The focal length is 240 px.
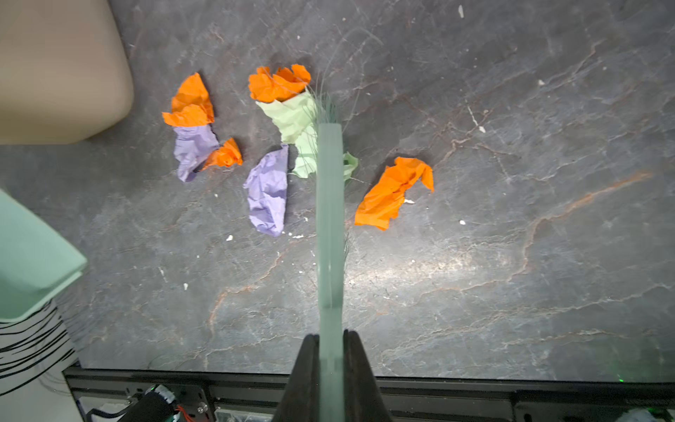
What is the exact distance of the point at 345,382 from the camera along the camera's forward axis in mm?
70

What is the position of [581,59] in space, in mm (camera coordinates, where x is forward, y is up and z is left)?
(174, 105, -186)

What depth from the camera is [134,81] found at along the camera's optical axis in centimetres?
30.6

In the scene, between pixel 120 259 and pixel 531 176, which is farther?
pixel 120 259

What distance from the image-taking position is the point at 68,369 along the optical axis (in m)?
0.513

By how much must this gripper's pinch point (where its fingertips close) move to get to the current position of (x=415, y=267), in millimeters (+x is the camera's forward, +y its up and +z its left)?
(147, -4, -88)

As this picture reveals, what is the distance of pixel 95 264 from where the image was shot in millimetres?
409

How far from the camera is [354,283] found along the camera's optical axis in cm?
26.6

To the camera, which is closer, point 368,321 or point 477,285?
point 477,285

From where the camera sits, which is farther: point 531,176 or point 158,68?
point 158,68

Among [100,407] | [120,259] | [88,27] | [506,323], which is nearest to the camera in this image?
[506,323]

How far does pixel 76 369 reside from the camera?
504 millimetres

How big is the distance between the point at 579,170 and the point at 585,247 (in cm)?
6.1

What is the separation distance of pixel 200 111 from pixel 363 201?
203 millimetres

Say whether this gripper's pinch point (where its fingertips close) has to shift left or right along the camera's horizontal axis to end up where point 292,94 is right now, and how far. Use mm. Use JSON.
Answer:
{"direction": "left", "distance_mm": 36}

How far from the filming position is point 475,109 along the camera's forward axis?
20.0 cm

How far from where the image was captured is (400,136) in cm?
22.2

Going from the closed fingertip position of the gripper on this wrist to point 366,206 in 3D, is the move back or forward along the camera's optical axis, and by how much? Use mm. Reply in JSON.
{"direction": "forward", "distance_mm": 142}

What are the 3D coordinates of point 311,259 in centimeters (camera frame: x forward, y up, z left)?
(27.7, -5.4, 2.2)

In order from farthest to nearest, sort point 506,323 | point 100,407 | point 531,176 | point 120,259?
point 100,407 > point 120,259 > point 506,323 > point 531,176

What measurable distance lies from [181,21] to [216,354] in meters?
0.417

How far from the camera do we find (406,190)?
230mm

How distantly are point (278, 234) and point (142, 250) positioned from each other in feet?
0.805

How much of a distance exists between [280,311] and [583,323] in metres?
0.305

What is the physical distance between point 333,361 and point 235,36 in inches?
11.86

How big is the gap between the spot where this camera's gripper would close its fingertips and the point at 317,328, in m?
0.217

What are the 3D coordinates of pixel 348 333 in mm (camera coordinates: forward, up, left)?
(90, -44, -7)
